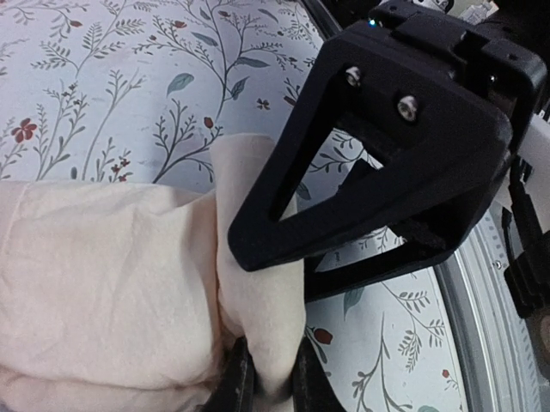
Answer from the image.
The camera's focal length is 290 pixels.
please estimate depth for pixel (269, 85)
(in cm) 19.7 cm
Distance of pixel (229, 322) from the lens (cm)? 9.2 cm
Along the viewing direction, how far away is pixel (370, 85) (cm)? 7.6 cm
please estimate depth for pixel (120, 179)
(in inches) 4.6 in
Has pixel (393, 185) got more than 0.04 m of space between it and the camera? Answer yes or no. Yes
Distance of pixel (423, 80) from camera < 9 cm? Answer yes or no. Yes
